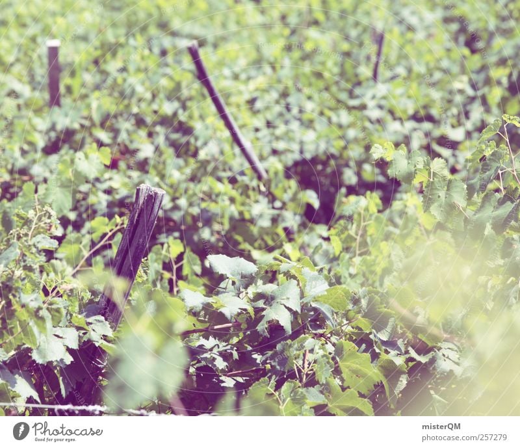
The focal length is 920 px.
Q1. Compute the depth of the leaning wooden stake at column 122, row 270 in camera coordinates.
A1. 2.68 m

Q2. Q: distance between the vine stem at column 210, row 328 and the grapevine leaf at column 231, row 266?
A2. 0.19 m

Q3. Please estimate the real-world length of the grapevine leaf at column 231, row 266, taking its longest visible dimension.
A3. 0.14 m

